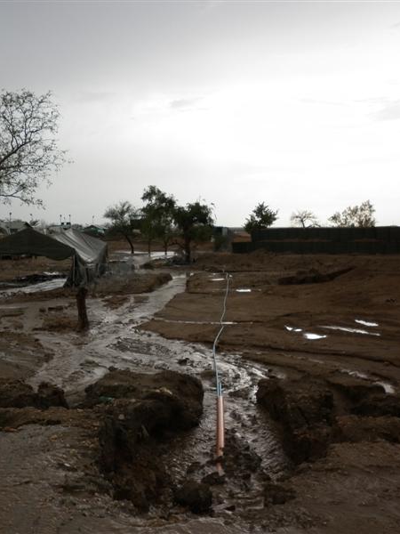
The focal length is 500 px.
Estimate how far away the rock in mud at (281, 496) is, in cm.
386.1
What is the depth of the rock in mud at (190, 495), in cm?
380.7
